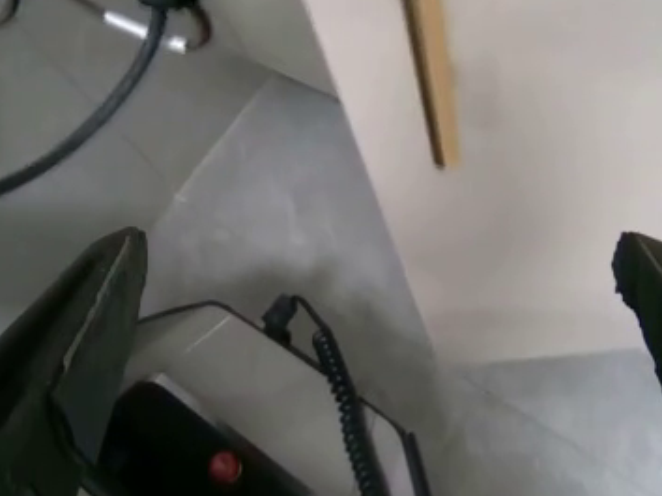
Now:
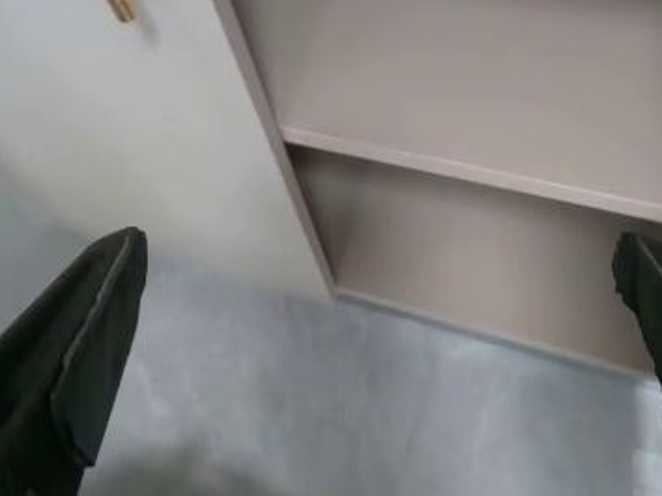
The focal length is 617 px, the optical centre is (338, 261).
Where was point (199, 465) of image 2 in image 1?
[326, 291]
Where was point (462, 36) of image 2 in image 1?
out of view
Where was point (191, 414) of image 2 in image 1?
[326, 247]
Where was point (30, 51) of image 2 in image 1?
out of view
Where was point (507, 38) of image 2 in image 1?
out of view
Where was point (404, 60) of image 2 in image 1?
out of view
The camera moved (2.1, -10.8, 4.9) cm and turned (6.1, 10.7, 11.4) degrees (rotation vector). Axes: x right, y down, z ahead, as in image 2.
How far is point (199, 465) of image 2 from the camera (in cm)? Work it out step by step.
Match in image 1: (326, 291)
Lens distortion: small
Without the rotation = (326, 291) rotated by (-6.1, -10.7, -11.4) degrees = (222, 372)
Disparity in y = 372 - 465 = -93 px
Pixels from centre = 372 - 261 = 111 px
Depth = (focal length * move down - pixels from centre * move ahead) / disparity = (617 * (-10.8) - 111 * 4.9) / (-93) = (-6663.6 - 543.9) / (-93) = -7207.5 / (-93) = 77.5 cm
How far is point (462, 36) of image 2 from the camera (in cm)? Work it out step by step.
Match in image 1: out of view, so can't triangulate
Depth by eye ≈ 49.6 cm
